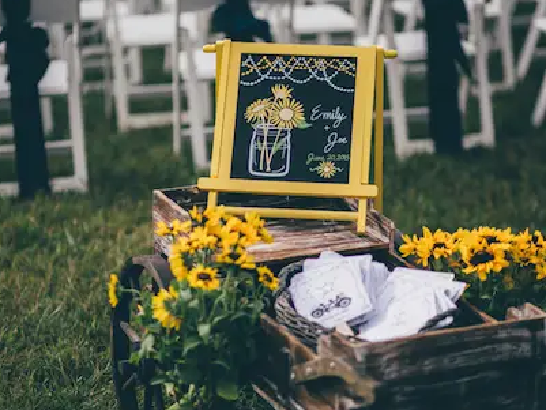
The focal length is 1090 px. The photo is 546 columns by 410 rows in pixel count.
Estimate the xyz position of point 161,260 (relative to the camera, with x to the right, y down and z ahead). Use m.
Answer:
(-0.33, 0.16, 3.23)

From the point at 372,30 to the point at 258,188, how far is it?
110 inches

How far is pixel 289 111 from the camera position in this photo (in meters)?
3.58

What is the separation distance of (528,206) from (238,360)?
286cm

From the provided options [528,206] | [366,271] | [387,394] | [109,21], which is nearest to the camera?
[387,394]

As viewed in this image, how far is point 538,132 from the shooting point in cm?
660

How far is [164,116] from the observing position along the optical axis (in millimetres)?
6814

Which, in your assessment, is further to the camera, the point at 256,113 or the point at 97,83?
the point at 97,83

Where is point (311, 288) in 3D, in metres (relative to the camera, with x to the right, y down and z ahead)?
(0.10, 0.23, 2.98)

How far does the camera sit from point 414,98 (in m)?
7.45

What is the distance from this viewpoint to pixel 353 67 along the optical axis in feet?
11.8

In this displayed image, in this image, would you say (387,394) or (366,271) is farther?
(366,271)

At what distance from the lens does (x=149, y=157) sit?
621 centimetres

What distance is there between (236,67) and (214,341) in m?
1.08

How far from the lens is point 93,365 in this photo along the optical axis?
384 cm

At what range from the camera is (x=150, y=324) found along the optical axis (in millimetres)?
2953

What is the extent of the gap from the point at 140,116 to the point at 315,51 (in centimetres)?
332

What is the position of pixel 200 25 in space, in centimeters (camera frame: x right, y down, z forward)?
(-43, -107, 650)

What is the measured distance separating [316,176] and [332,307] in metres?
0.77

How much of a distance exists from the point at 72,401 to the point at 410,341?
4.89ft

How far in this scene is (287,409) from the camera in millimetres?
2867

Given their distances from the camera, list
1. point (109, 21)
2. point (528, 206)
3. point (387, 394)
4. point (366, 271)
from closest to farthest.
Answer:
point (387, 394) < point (366, 271) < point (528, 206) < point (109, 21)

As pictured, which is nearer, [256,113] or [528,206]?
[256,113]
